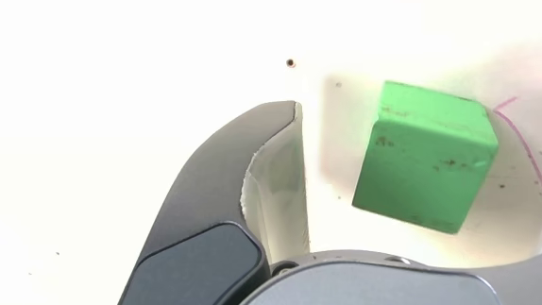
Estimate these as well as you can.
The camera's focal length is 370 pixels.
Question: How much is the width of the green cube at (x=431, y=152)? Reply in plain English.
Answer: The breadth of the green cube at (x=431, y=152) is about 1.6 in.

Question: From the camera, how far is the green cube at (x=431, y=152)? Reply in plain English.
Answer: Seen from the camera, the green cube at (x=431, y=152) lies at a depth of 4.9 in.

